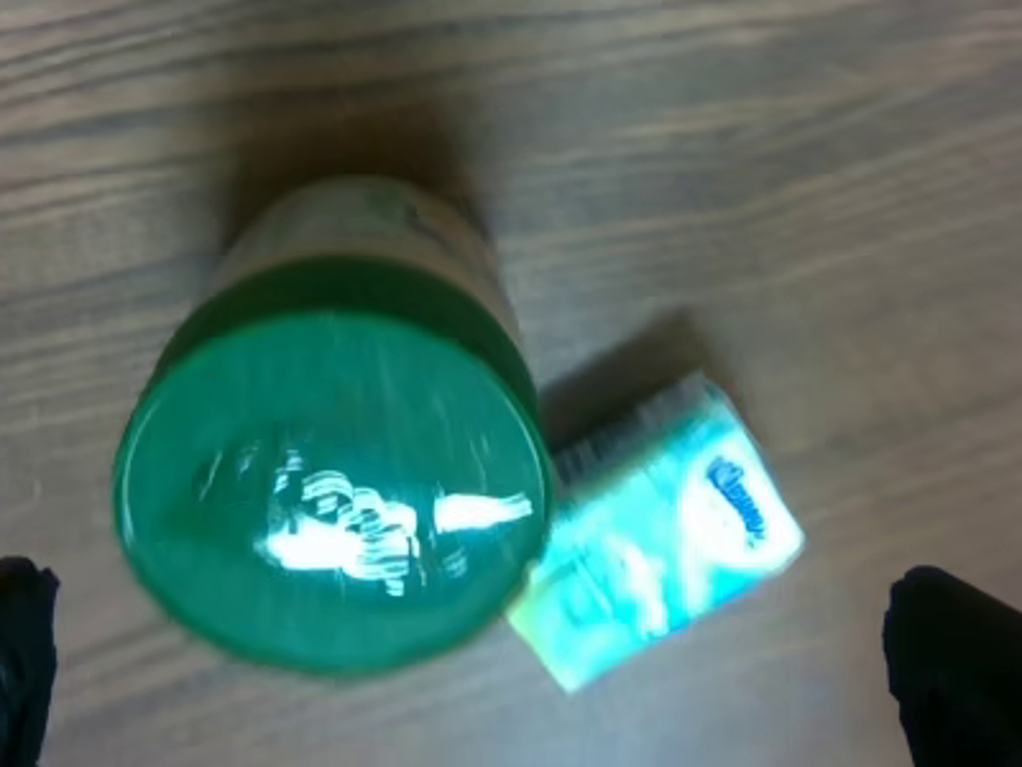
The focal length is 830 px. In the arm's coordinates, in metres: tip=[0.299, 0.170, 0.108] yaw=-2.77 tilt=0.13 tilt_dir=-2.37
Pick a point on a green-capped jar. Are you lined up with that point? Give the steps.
Green-capped jar: pixel (330, 476)
Going straight down, the gripper lands at: (466, 466)
Offset right in the image ≈ -0.020 m
Offset up in the image ≈ -0.001 m
Image right, in the arm's axes = (cos(yaw), sin(yaw)) = (cos(-2.77), sin(-2.77)) = (-0.932, -0.363)
Image up, in the arm's axes = (-sin(yaw), cos(yaw)) = (0.363, -0.932)
Move = offset right * image right + offset up * image up = -0.020 * (-0.932, -0.363) + (-0.001) * (0.363, -0.932) = (0.018, 0.008) m
Target = tip + move = (0.299, 0.170) + (0.018, 0.008) = (0.317, 0.178) m
Length of the move = sqrt(0.018^2 + 0.008^2) = 0.01970 m
Lined up (within 0.02 m)? 0.01970 < 0.02, so yes
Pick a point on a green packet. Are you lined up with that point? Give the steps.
Green packet: pixel (678, 533)
Going straight down, the gripper lands at: (466, 466)
Offset right in the image ≈ 0.056 m
Offset up in the image ≈ -0.057 m
Image right, in the arm's axes = (cos(yaw), sin(yaw)) = (cos(-2.77), sin(-2.77)) = (-0.932, -0.363)
Image up, in the arm's axes = (-sin(yaw), cos(yaw)) = (0.363, -0.932)
Move = offset right * image right + offset up * image up = 0.056 * (-0.932, -0.363) + (-0.057) * (0.363, -0.932) = (-0.073, 0.033) m
Target = tip + move = (0.299, 0.170) + (-0.073, 0.033) = (0.226, 0.203) m
Length of the move = sqrt((-0.073)^2 + 0.033^2) = 0.080 m
Lined up (within 0.02 m)? 0.080 >= 0.02, so no
